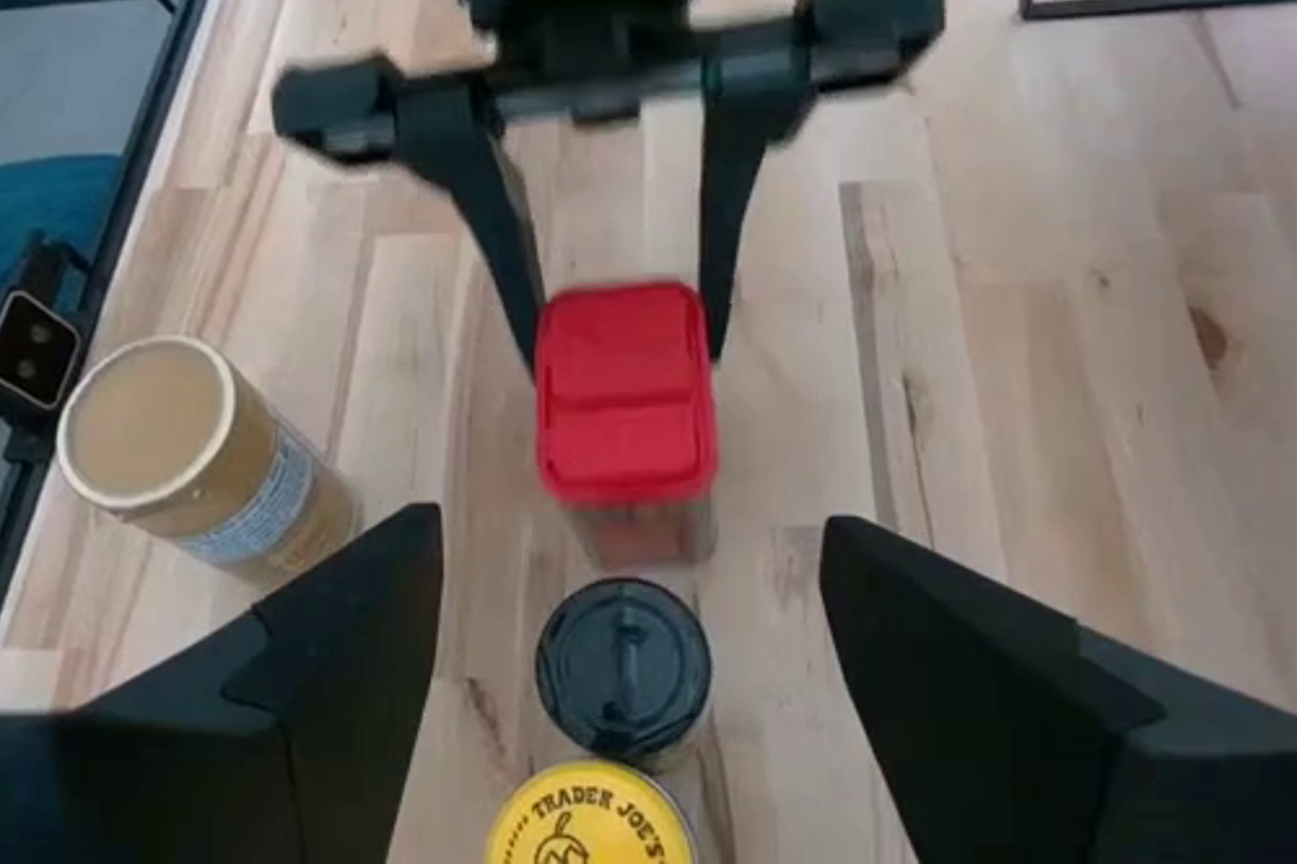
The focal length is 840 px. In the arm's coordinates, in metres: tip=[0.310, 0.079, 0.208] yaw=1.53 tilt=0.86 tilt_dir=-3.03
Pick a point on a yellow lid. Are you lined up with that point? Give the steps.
Yellow lid: pixel (587, 816)
Where the gripper would land if lowered vertically: (680, 688)
Gap right in the picture: about -0.024 m
Gap up in the picture: about -0.028 m
Picture right, in the arm's axes = (cos(yaw), sin(yaw)) = (cos(1.53), sin(1.53)) = (0.041, 0.999)
Picture up, in the arm's axes = (-sin(yaw), cos(yaw)) = (-0.999, 0.041)
Move = gap right * picture right + gap up * picture up = -0.024 * (0.041, 0.999) + (-0.028) * (-0.999, 0.041) = (0.027, -0.025) m
Target = tip + move = (0.310, 0.079) + (0.027, -0.025) = (0.337, 0.054) m
Length of the move = sqrt(0.027^2 + (-0.025)^2) = 0.037 m
Lined up (within 0.02 m)? 0.037 >= 0.02, so no
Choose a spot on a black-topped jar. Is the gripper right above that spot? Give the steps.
Black-topped jar: pixel (621, 644)
Where the gripper would land if lowered vertically: (680, 688)
Gap right in the picture: about -0.014 m
Gap up in the picture: about 0.010 m
Picture right, in the arm's axes = (cos(yaw), sin(yaw)) = (cos(1.53), sin(1.53)) = (0.041, 0.999)
Picture up, in the arm's axes = (-sin(yaw), cos(yaw)) = (-0.999, 0.041)
Move = gap right * picture right + gap up * picture up = -0.014 * (0.041, 0.999) + 0.010 * (-0.999, 0.041) = (-0.011, -0.014) m
Target = tip + move = (0.310, 0.079) + (-0.011, -0.014) = (0.299, 0.065) m
Length of the move = sqrt((-0.011)^2 + (-0.014)^2) = 0.018 m
Lined up (within 0.02 m)? 0.018 < 0.02, so yes
